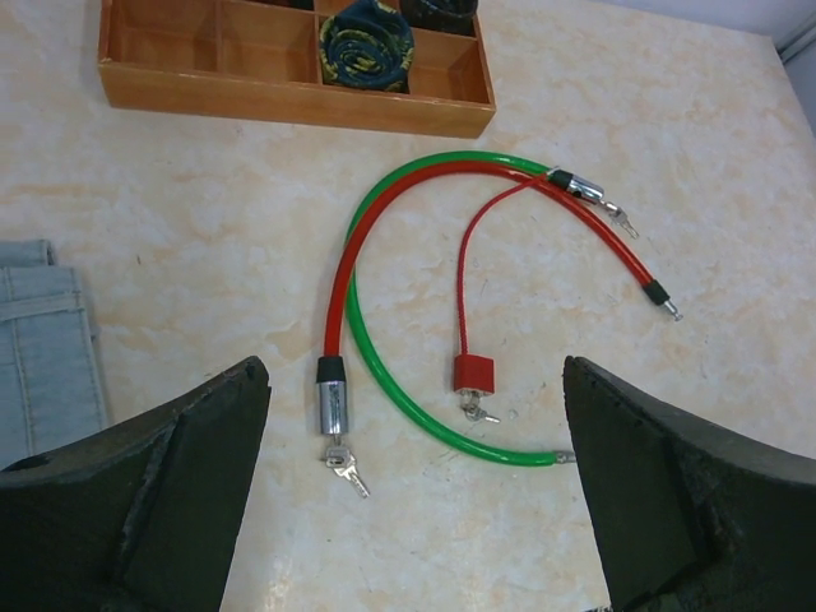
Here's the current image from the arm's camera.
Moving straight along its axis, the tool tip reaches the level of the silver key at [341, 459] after seven centimetres.
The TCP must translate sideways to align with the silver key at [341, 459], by six centimetres to the left.
